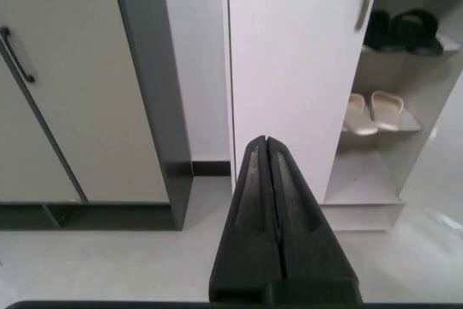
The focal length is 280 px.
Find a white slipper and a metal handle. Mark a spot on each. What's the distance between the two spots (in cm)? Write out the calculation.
White slipper: pixel (387, 103), depth ~ 73.1 cm
Metal handle: pixel (5, 31), depth ~ 48.4 cm
Offset in the image plane ~ 78.5 cm
Depth offset = 73.1 - 48.4 = 24.7 cm
Distance = sqrt(offset in the image plane**2 + depth offset**2) = sqrt(78.5**2 + 24.7**2) = 82.3 cm
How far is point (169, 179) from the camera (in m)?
0.713
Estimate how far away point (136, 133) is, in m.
0.611
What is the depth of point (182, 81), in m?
0.799
